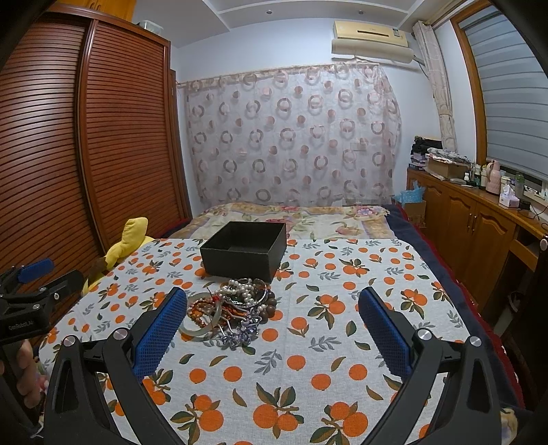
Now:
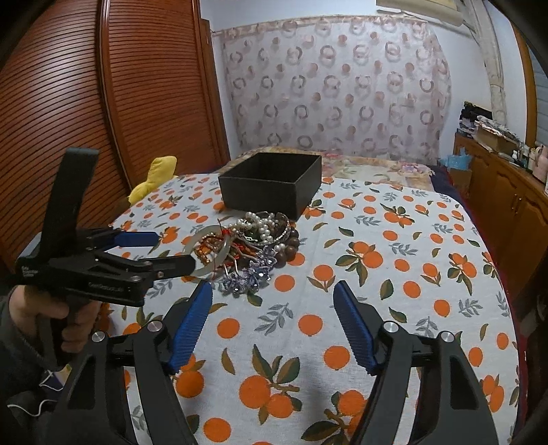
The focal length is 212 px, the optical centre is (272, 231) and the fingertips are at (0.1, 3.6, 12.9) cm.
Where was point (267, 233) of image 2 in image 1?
[249, 296]
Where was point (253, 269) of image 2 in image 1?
[244, 327]
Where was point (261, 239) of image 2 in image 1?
[245, 302]
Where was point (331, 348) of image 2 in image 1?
[315, 376]
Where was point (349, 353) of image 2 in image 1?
[330, 377]
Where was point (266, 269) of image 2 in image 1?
[255, 326]
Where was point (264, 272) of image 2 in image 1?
[253, 328]
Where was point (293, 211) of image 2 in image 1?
[267, 275]
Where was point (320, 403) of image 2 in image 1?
[317, 414]
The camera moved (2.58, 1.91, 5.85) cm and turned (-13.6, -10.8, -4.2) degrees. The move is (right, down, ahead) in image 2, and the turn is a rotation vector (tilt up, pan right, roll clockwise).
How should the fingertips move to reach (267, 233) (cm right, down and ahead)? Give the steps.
In image 1: (249, 296)
Lens distortion: too large to triangulate
Depth by eye ≈ 25.5 cm
Right of the camera = (x − centre x) × depth ÷ focal length = (267 − 272) × 25.5 ÷ 212 = -0.6 cm
Down from the camera = (y − centre y) × depth ÷ focal length = (233 − 231) × 25.5 ÷ 212 = 0.2 cm
From the fingertips = (right, down, depth) − fingertips = (-0.6, 0.2, 25.5) − (0.1, 3.6, 12.9) = (-0.7, -3.4, 12.6) cm
If I closed now, would that point be between the fingertips? no
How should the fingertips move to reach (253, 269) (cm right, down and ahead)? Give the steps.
In image 1: (244, 327)
Lens distortion: too large to triangulate
Depth by eye ≈ 20.6 cm
Right of the camera = (x − centre x) × depth ÷ focal length = (253 − 272) × 20.6 ÷ 212 = -1.8 cm
Down from the camera = (y − centre y) × depth ÷ focal length = (269 − 231) × 20.6 ÷ 212 = 3.7 cm
From the fingertips = (right, down, depth) − fingertips = (-1.8, 3.7, 20.6) − (0.1, 3.6, 12.9) = (-1.9, 0.1, 7.7) cm
If I closed now, would that point be between the fingertips? no
